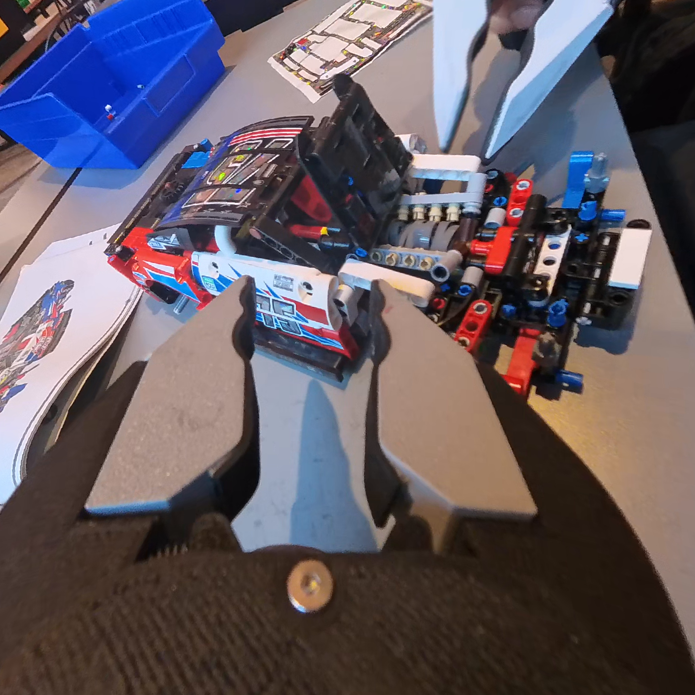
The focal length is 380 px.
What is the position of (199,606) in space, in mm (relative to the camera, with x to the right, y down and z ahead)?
(-19, 32, 49)

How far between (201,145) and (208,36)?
0.887 ft

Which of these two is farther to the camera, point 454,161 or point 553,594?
point 454,161

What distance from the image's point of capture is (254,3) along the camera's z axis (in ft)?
1.627

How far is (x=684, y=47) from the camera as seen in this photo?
53.8cm

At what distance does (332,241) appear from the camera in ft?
0.541

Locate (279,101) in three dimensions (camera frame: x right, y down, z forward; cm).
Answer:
(-6.9, -24.5, 35.8)

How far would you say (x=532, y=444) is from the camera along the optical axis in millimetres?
78

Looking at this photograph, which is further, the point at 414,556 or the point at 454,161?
the point at 454,161

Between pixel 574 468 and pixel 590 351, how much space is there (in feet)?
0.329

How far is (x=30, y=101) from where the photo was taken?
1.174 ft

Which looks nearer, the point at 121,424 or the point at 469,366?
the point at 121,424

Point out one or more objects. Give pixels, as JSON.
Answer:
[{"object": "half-built plastic brick race car", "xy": [253, 236]}]

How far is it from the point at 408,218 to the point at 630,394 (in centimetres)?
11.0

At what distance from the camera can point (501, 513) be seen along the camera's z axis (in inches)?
2.63

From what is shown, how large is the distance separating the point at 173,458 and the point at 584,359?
0.151m

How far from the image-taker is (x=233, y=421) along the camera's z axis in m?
0.077

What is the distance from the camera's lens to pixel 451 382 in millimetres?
91
